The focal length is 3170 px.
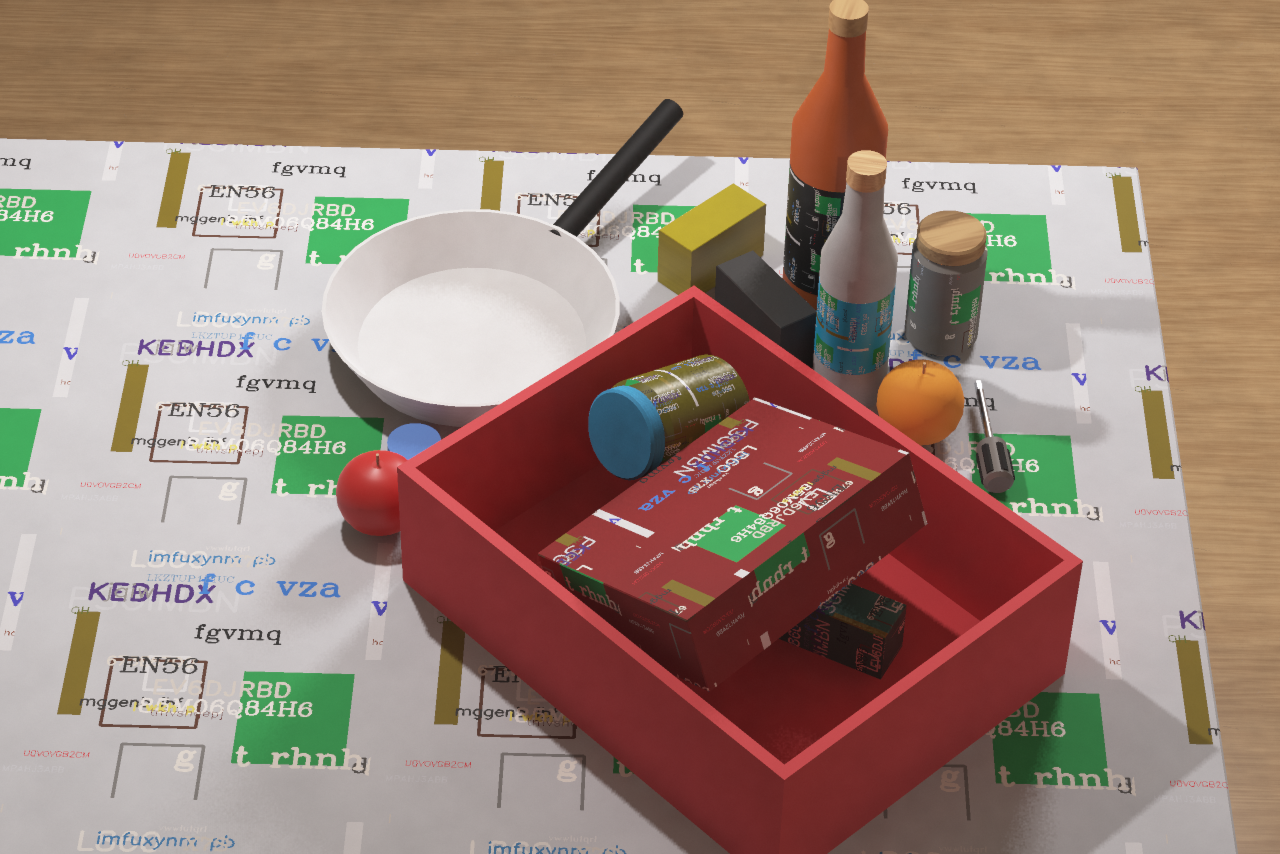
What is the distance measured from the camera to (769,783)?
2.12m

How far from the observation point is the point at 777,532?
7.239 feet

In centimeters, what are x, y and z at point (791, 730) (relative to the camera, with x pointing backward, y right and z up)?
(-228.7, 10.9, -21.9)

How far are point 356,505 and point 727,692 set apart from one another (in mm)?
318

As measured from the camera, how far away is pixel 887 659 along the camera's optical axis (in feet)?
7.61

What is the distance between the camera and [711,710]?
84.45 inches

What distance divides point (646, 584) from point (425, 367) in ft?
1.43

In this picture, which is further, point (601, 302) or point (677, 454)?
point (601, 302)

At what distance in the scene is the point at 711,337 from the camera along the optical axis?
2.46 metres

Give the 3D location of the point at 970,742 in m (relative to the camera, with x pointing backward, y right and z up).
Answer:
(-2.281, 0.238, -0.227)

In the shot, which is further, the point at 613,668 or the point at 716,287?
the point at 716,287

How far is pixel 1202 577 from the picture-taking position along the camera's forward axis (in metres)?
3.51

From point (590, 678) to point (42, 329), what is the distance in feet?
2.06

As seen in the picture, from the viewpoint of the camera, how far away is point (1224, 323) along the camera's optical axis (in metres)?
3.82

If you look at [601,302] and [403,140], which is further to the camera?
[403,140]

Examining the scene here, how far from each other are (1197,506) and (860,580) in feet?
4.21

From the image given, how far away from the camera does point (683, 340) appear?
247.4 centimetres
